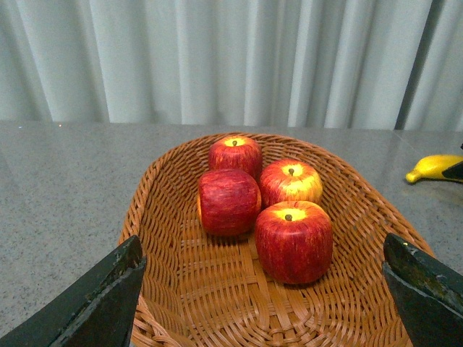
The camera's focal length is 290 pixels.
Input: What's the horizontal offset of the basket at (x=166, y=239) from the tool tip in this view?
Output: left by 72 millimetres
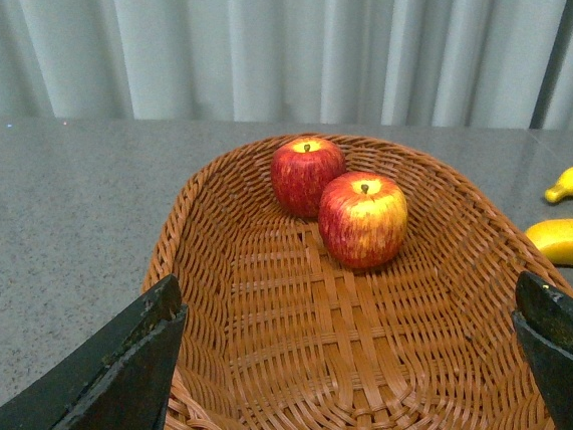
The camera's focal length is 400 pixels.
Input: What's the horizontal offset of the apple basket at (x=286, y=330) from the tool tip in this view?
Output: left by 21 millimetres
